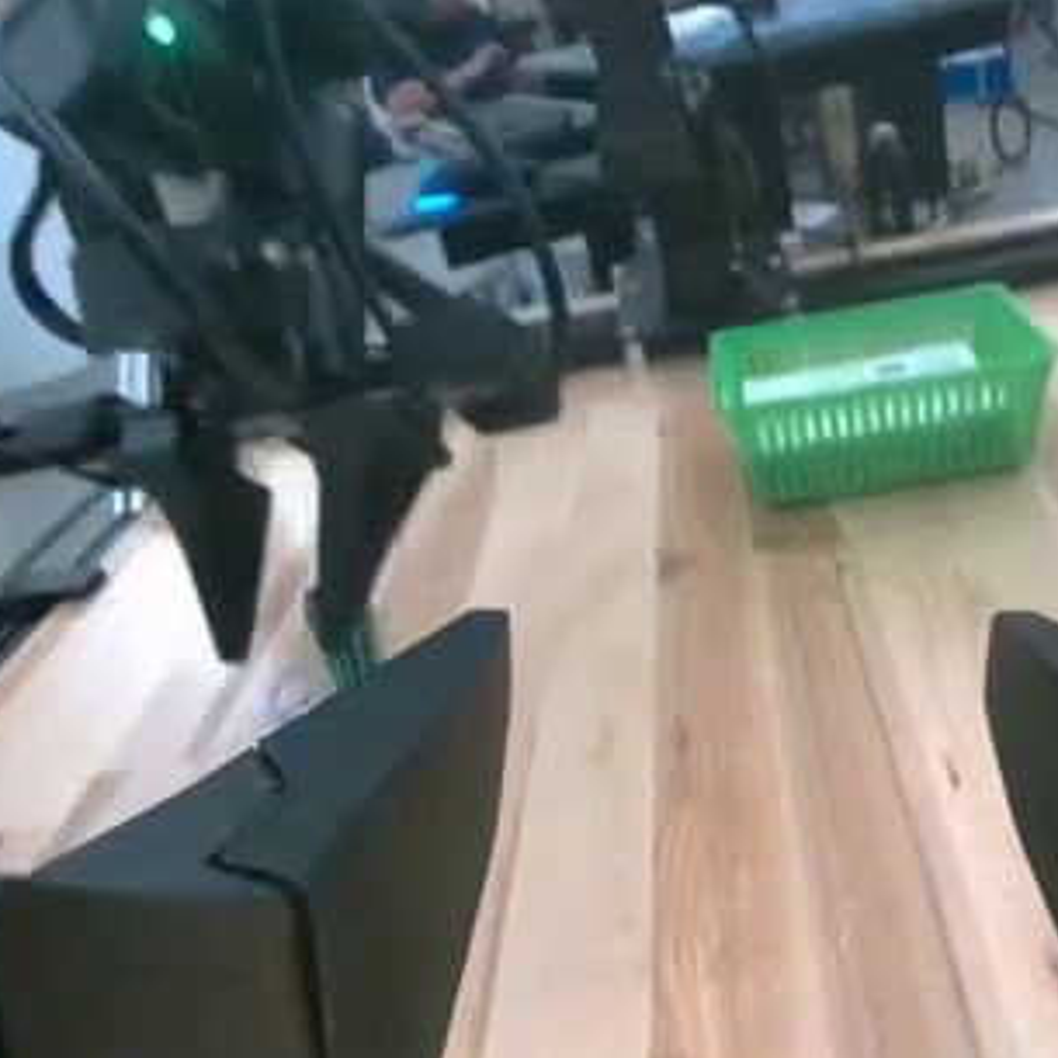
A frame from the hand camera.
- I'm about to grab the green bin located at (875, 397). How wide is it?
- Looks like 14.2 centimetres.
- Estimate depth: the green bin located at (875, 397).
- Depth: 49.3 centimetres.
